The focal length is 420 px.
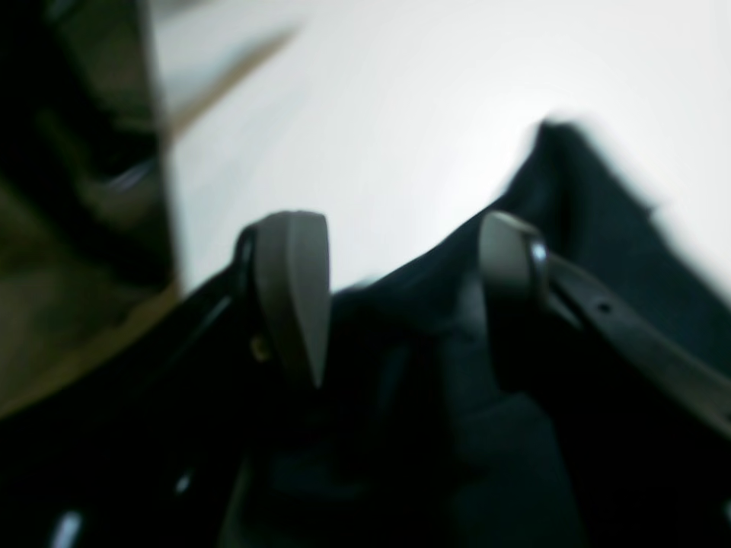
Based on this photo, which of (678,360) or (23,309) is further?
(23,309)

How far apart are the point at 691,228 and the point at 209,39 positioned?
318mm

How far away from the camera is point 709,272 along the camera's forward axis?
20.7 cm

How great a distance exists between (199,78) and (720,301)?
325mm

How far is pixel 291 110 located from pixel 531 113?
0.149 m

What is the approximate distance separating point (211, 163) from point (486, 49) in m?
0.192

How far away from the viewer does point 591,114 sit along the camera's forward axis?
25.1 cm

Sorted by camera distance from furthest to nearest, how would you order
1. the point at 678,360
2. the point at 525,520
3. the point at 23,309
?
the point at 23,309
the point at 525,520
the point at 678,360

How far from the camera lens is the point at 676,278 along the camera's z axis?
20.7cm

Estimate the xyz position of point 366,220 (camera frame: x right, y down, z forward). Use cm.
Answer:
(0.1, -2.9, 22.6)

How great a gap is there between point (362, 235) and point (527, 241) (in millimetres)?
144

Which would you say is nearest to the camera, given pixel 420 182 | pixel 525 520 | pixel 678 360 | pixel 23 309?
pixel 678 360

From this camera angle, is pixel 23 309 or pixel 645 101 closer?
pixel 645 101

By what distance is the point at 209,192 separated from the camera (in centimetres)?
23.6

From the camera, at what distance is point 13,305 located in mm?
1038

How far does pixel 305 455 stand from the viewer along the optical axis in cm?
18.5

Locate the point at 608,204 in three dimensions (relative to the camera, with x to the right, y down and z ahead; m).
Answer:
(0.139, -0.040, 0.226)

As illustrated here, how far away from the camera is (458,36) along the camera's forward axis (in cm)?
28.0

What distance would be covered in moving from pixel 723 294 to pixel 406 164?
0.603ft

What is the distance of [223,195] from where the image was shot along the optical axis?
23.5 cm

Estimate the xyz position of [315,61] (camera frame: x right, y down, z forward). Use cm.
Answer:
(-3.1, -13.7, 27.3)

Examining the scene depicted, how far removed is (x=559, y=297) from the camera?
7.7 cm

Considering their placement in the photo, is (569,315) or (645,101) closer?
(569,315)
